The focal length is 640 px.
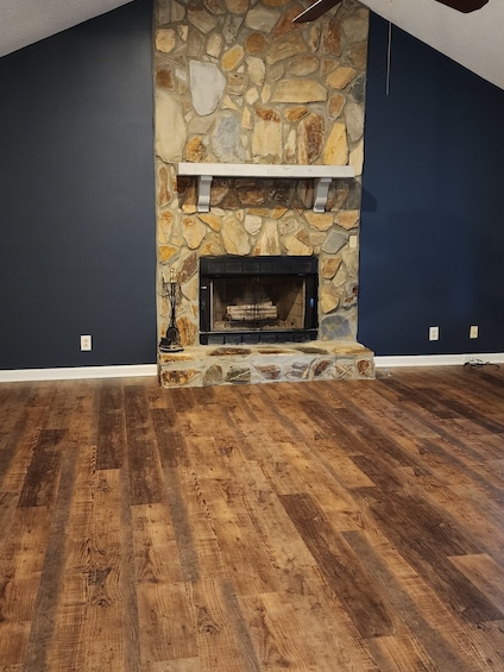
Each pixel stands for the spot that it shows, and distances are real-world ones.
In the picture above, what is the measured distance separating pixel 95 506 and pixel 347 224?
10.9 feet

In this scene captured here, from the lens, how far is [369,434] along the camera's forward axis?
12.7 ft

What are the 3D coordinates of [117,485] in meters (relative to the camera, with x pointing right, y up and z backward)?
(-0.65, -0.72, -3.09)

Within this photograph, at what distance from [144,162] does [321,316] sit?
1.91 metres

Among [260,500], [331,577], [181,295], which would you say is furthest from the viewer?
[181,295]

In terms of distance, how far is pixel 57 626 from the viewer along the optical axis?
202 cm

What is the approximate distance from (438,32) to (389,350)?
2547 mm

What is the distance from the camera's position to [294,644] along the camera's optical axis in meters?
1.98

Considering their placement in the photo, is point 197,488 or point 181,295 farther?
point 181,295

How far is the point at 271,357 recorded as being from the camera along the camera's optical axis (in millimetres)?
4958

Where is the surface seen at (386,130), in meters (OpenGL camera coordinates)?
(1.11, 1.69, -5.26)

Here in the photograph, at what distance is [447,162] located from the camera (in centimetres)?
541

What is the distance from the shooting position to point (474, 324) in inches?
224

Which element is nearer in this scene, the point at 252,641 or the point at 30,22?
the point at 252,641

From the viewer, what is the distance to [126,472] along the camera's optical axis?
3241 mm

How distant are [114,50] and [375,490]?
3702mm

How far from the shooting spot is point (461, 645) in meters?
1.99

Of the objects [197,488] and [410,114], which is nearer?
[197,488]

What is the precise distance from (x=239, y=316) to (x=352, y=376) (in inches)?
41.3

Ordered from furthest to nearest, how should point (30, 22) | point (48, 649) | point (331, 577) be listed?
point (30, 22)
point (331, 577)
point (48, 649)

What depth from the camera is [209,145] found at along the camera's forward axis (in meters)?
4.99

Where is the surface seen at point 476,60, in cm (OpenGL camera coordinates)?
(177, 218, -507)

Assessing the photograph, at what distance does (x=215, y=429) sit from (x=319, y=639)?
1989mm
